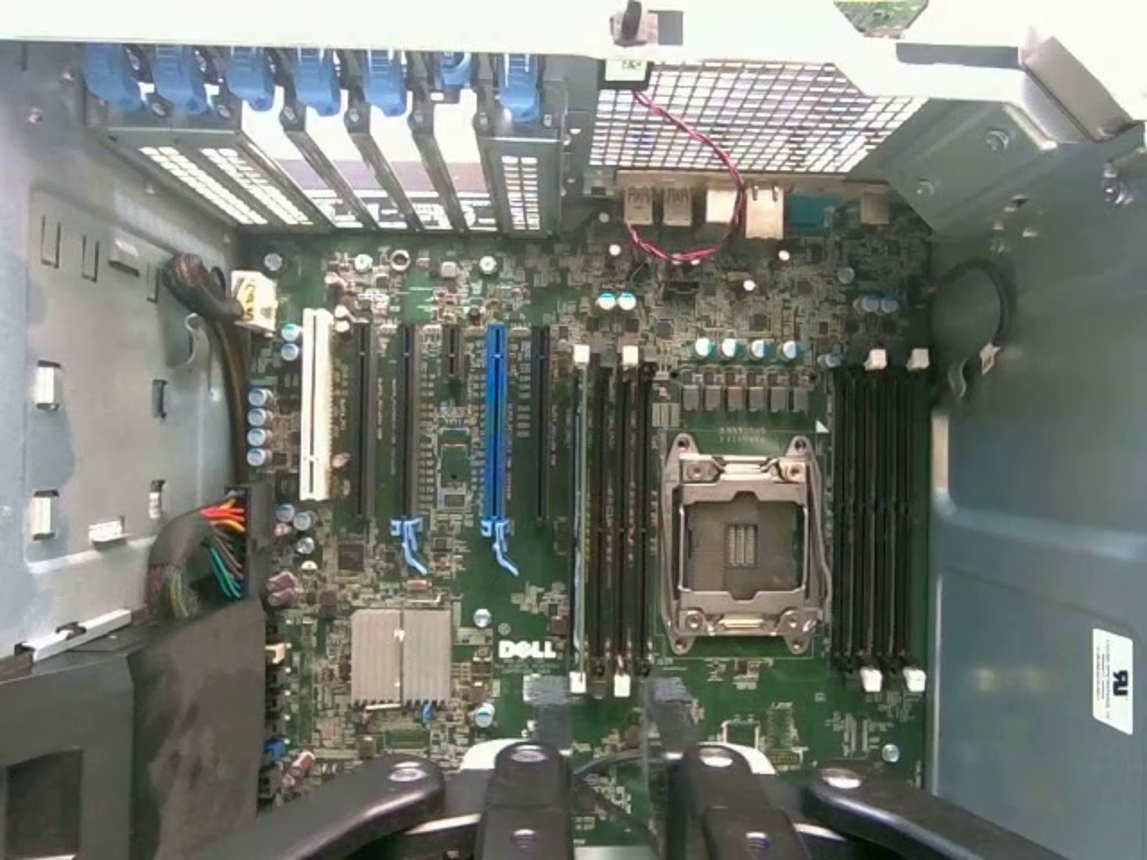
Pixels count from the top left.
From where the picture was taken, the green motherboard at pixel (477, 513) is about 13.2 inches away.
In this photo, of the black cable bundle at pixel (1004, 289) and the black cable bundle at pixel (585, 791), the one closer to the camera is the black cable bundle at pixel (1004, 289).
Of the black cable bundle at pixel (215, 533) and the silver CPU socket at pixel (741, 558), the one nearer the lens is the black cable bundle.
